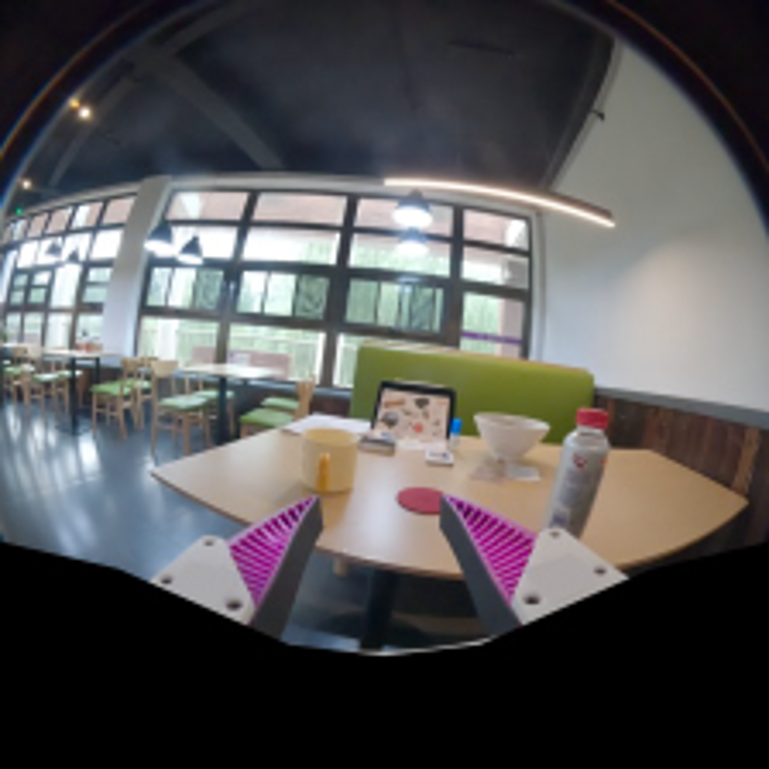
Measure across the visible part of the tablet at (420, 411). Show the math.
Physical size ≈ 23.0 cm
Edges: (377, 406), (452, 416)
Apparent size = √((452 − 377)² + (416 − 406)²) = 76 px
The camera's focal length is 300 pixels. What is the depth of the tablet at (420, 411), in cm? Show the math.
Depth = focal length × physical size ÷ apparent size = 300 × 23.0 ÷ 76 = 90.8 cm
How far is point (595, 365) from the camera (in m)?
1.662
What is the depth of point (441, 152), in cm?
222.6
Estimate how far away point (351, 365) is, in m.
3.243
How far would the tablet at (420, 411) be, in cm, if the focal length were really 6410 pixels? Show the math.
Depth = focal length × physical size ÷ apparent size = 6410 × 23.0 ÷ 76 = 1939.9 cm
